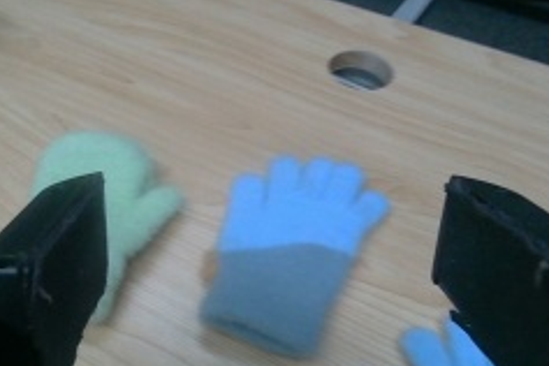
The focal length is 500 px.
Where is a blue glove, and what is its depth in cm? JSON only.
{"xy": [293, 244], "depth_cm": 26.5}
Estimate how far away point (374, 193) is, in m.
0.29
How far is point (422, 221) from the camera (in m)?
0.29
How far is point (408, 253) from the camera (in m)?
0.28
